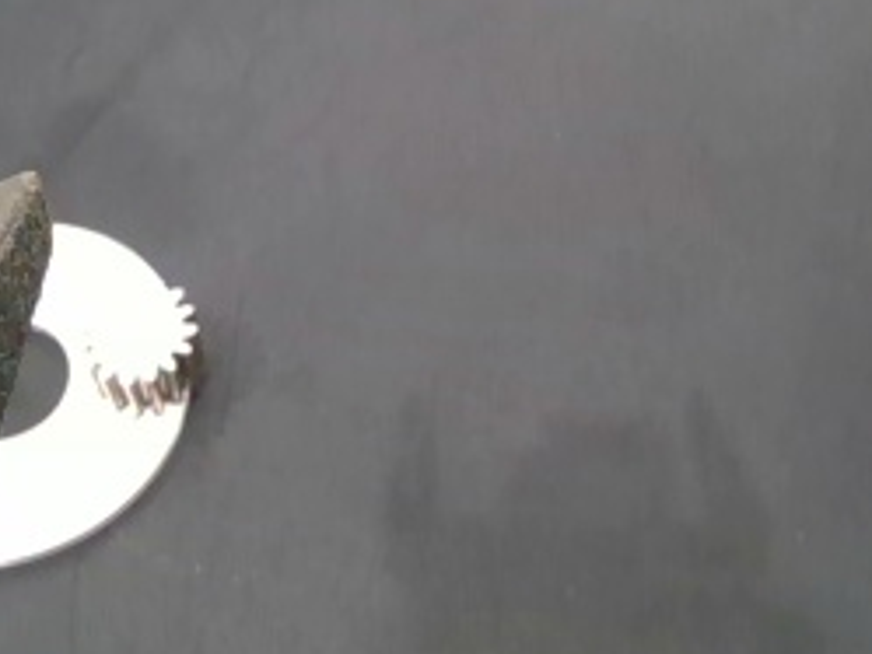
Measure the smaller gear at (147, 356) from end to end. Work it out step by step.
Physical size ≈ 4.2 cm
Endpoints: (94, 383), (198, 332)
Apparent size = √((198 − 94)² + (383 − 332)²) = 116 px
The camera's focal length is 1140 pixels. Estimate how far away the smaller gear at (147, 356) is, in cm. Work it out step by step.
Distance = focal length × physical size / apparent size = 1140 × 4.2 / 116 = 41.3 cm
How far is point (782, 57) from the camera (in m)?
0.534
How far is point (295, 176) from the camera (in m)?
0.490
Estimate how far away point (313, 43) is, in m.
0.534
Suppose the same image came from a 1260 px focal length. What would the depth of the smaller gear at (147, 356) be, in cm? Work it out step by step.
Distance = focal length × physical size / apparent size = 1260 × 4.2 / 116 = 45.6 cm
